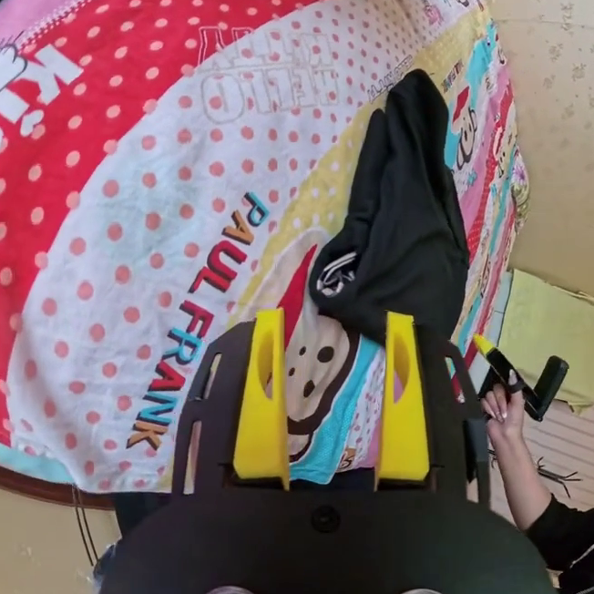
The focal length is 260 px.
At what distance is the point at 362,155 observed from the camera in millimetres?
232

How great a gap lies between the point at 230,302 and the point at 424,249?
29.1cm

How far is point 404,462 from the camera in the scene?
57 mm

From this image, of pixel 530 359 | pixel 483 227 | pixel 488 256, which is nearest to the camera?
pixel 483 227

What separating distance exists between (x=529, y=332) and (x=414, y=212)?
2241 mm

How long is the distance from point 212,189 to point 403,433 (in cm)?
16.4

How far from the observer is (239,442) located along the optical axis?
2.67 inches

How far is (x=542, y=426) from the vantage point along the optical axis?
144.6 centimetres

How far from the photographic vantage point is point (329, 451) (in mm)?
283

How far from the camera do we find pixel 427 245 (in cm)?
34.8

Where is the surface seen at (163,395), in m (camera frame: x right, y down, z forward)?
(-0.091, 0.062, 0.153)

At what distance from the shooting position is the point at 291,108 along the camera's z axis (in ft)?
0.568

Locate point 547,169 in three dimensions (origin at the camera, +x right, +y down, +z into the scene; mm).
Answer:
(1433, -823, 955)

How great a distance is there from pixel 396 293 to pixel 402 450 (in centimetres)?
26.8

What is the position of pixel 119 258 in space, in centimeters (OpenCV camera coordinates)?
(-9.8, -2.3, 12.5)

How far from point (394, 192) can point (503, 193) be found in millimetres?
997

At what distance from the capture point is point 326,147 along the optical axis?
0.204 metres

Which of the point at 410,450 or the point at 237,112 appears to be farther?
the point at 237,112

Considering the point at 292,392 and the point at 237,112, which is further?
the point at 292,392

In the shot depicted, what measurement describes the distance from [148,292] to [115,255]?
29 mm

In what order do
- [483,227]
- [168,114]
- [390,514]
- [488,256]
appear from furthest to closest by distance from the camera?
[488,256]
[483,227]
[168,114]
[390,514]

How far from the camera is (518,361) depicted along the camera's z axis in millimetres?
1566

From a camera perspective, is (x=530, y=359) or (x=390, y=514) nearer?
(x=390, y=514)
